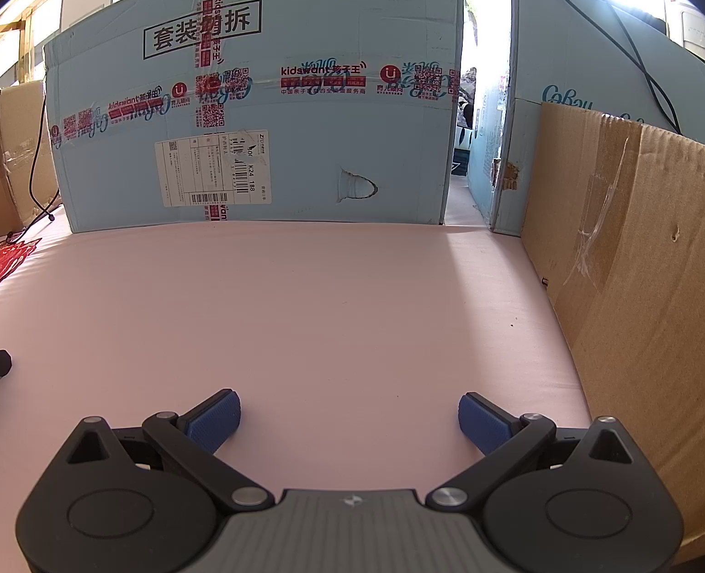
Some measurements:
Between pixel <543, 379> and pixel <476, 143>, the more distant from the lens is pixel <476, 143>.
Relative to the camera, pixel <270, 61> sits at a depth of 25.4 centimetres.
Along the camera's viewing axis, pixel <103, 348> is 17.8 centimetres out.
A straight line from pixel <359, 516> to pixel <103, 348> would be 20.8 centimetres long.
